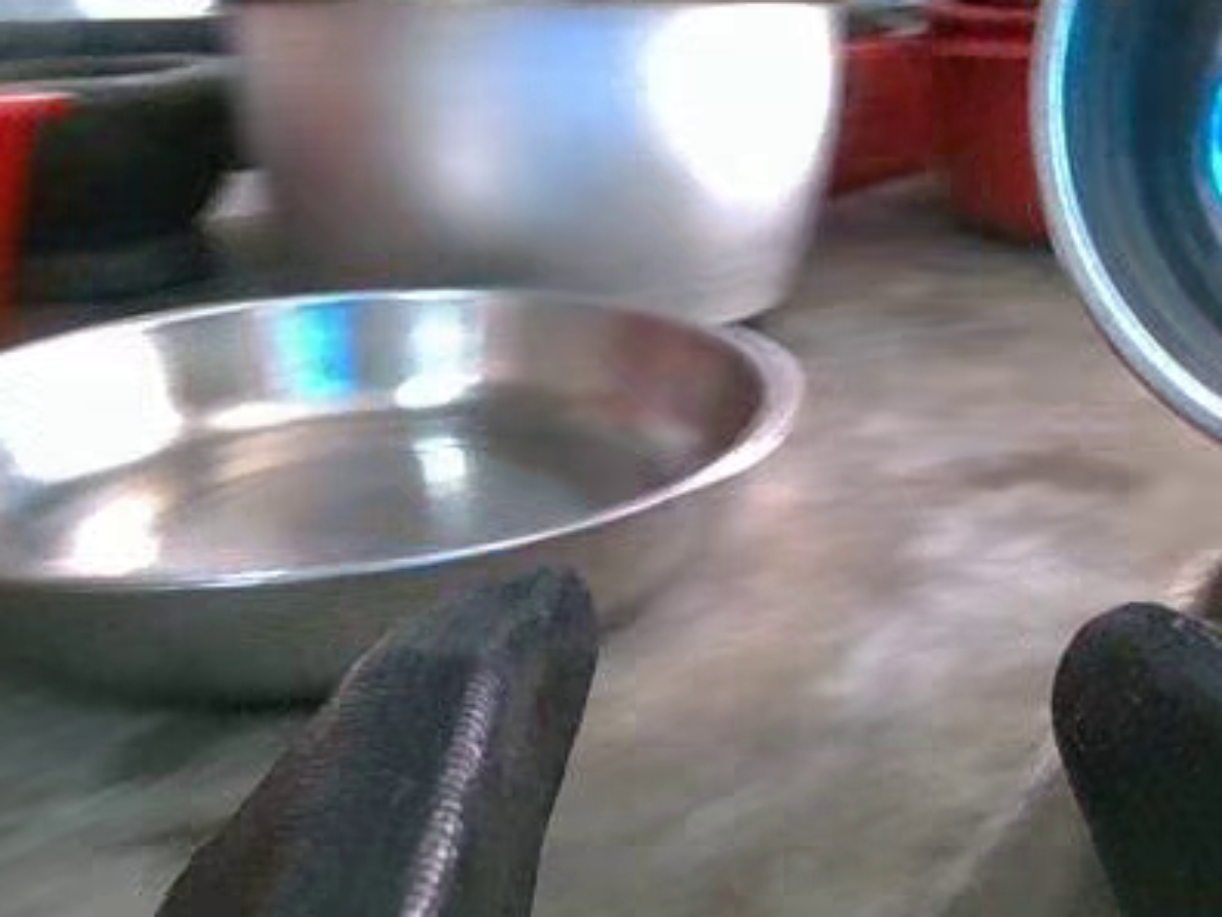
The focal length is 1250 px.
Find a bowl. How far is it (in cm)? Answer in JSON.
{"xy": [538, 112], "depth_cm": 36.5}
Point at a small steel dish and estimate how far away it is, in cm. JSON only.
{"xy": [195, 501], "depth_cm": 27.7}
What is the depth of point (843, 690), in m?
0.216
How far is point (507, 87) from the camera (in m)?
0.361
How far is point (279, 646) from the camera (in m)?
0.197
